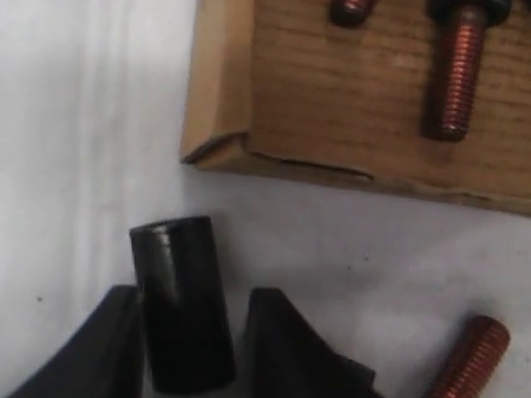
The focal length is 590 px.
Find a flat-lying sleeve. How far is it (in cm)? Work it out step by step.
Pixel: (180, 267)
Edges: (168, 220), (198, 393)
Span in pixels = √((198 - 168)² + (393 - 220)²) = 176 px
Real span ≈ 3.4 cm
Depth = focal length · real span / span in pixels = 590 · 3.4 / 176 = 11.4 cm
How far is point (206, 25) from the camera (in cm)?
11.7
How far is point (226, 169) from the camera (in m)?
0.127
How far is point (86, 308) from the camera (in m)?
0.128
